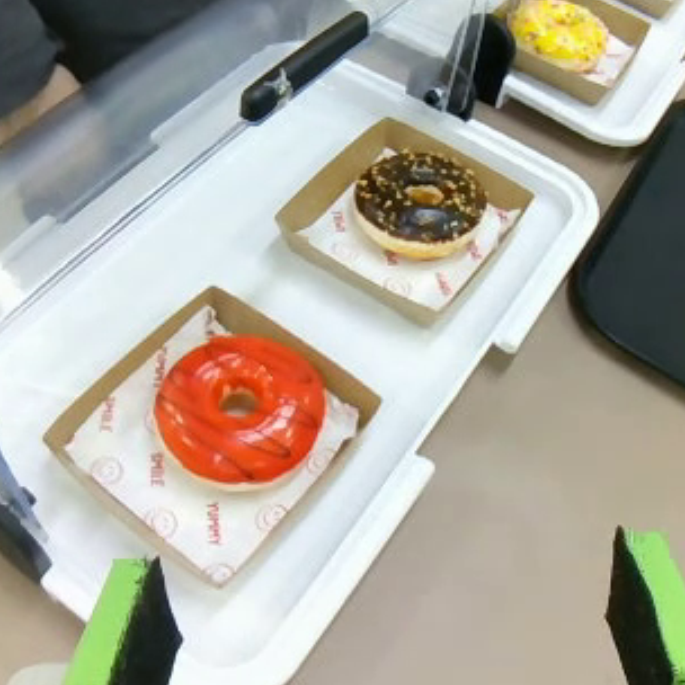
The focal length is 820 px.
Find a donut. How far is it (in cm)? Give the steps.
Location: (242, 397)
Opposite edges: (168, 375), (313, 447)
Size in the image = √((313 - 168)² + (447 - 375)²) = 162 px
True size ≈ 8.9 cm
Distance from the camera = focal length × true size / size in the image = 820 × 8.9 / 162 = 45.0 cm
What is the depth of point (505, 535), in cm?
45.2
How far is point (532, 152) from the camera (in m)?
0.613
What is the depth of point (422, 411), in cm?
47.8
